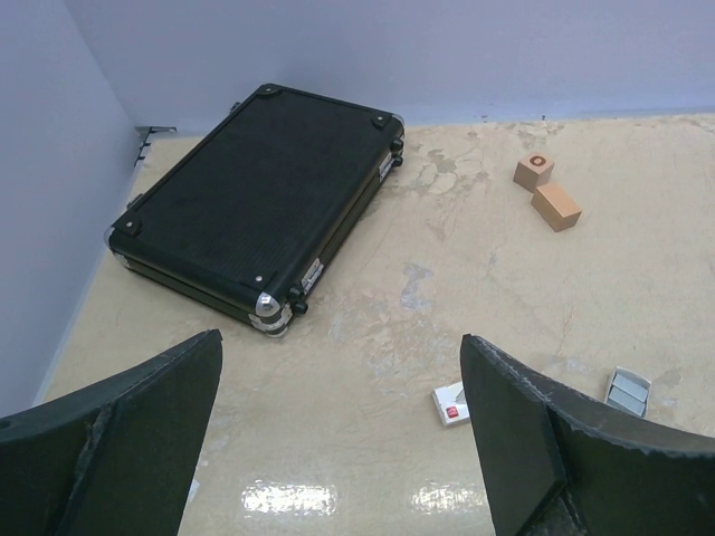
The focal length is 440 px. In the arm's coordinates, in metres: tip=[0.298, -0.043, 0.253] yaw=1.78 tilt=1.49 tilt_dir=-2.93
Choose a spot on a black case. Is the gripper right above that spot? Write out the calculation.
Black case: pixel (239, 229)
Where the gripper would land: (371, 488)
Gap right in the picture ≈ -0.120 m
Gap up in the picture ≈ 0.218 m
Picture right, in the arm's axes = (cos(yaw), sin(yaw)) = (cos(1.78), sin(1.78)) = (-0.208, 0.978)
Picture up, in the arm's axes = (-sin(yaw), cos(yaw)) = (-0.978, -0.208)
Move = gap right · picture right + gap up · picture up = -0.120 · (-0.208, 0.978) + 0.218 · (-0.978, -0.208) = (-0.188, -0.163) m
Goal = tip + move = (0.298, -0.043) + (-0.188, -0.163) = (0.110, -0.206) m
Length of the move = √((-0.188)² + (-0.163)²) = 0.249 m
Lined up (within 0.02 m)? 0.249 ≥ 0.02, so no
